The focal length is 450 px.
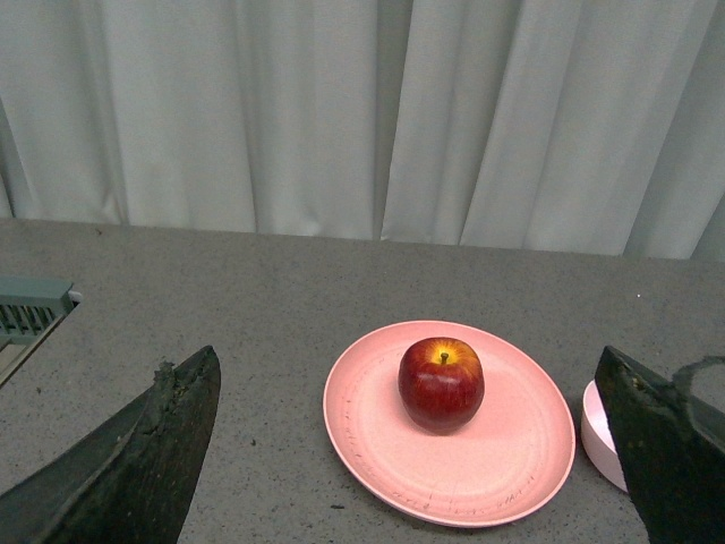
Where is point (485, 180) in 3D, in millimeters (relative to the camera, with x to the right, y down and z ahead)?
(178, -141, 648)

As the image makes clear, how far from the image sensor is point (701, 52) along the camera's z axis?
585mm

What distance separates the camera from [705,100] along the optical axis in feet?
2.005

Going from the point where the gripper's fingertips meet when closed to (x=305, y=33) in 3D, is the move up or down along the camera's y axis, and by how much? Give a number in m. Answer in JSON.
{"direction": "up", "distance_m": 0.327}

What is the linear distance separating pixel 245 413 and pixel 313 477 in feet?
0.315

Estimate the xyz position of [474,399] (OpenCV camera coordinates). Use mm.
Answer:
(95, 102, 383)

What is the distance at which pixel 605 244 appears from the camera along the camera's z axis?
0.726m

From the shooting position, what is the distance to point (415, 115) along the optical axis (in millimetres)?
602

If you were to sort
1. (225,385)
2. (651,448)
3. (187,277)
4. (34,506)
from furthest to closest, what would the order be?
(187,277) → (225,385) → (651,448) → (34,506)

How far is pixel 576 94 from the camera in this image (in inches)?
23.54

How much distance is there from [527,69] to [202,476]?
1.909 feet

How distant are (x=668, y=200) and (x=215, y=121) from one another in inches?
27.15

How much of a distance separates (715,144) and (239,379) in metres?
0.712

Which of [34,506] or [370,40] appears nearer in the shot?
[34,506]

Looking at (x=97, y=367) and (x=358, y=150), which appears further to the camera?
(x=358, y=150)

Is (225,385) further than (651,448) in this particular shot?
Yes

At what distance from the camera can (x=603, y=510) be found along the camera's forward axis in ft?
1.215

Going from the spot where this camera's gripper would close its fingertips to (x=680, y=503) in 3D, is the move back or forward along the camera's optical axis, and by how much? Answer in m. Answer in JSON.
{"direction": "back", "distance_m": 0.026}

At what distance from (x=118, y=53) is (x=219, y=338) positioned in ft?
1.311

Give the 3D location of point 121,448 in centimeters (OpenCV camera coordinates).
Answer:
(-3.6, 2.6, 6.8)

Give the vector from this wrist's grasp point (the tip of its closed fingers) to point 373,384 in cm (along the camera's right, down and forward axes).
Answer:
(0.1, 8.8, 35.6)

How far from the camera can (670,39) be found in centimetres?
55.3

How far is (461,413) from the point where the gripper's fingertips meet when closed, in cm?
30.5

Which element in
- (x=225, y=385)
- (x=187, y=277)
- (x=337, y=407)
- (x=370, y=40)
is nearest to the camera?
(x=337, y=407)

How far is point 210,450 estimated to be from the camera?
1.296ft

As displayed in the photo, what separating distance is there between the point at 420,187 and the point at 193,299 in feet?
1.169

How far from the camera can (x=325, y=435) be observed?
0.413 m
